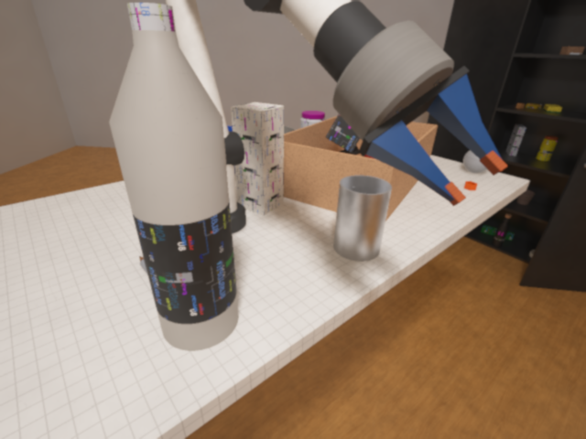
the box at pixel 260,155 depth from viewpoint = 55.3 centimetres
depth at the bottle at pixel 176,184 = 24.6 centimetres
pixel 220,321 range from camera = 33.2 centimetres
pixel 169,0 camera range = 44.3 centimetres
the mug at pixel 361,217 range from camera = 44.8 centimetres
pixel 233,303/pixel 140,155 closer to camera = pixel 140,155
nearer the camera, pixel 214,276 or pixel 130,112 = pixel 130,112
